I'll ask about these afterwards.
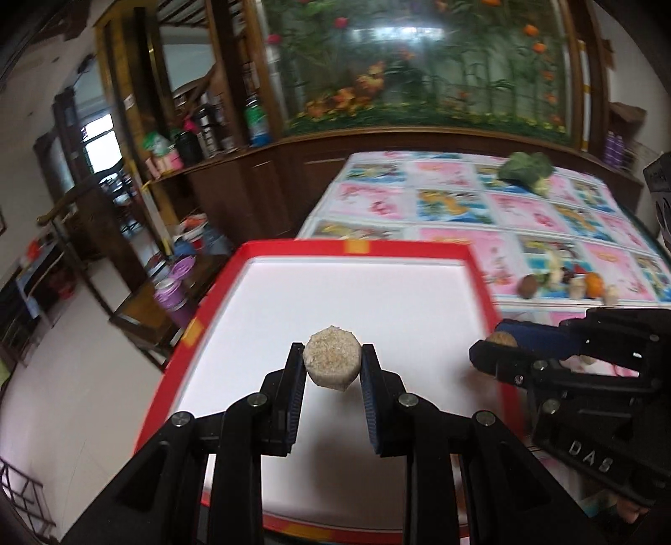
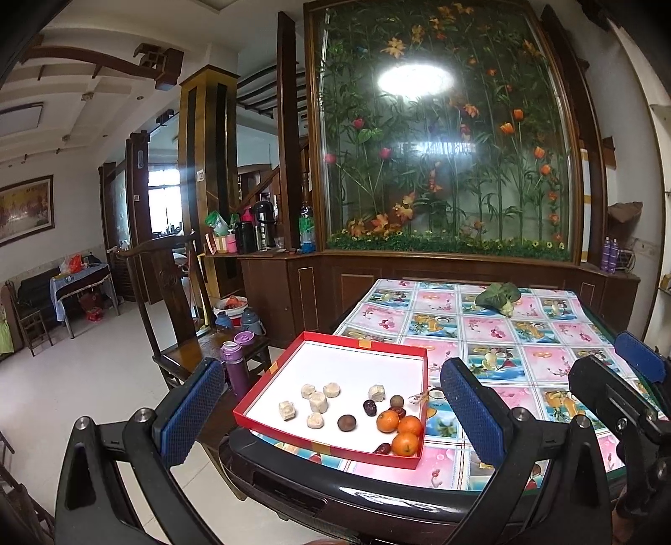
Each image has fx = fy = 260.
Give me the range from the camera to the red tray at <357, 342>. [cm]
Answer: Maybe 51.4 cm.
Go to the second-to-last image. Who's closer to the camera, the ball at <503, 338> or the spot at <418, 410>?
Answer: It's the spot at <418, 410>.
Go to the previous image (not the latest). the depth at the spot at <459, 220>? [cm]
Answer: It's roughly 34.5 cm from the lens.
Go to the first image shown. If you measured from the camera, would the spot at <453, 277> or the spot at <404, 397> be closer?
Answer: The nearer one is the spot at <404, 397>.
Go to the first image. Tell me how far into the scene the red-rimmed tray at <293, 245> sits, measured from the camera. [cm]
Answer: 29.1 cm, roughly.
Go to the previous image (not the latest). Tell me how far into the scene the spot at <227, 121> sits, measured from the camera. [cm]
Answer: It's about 125.2 cm away.
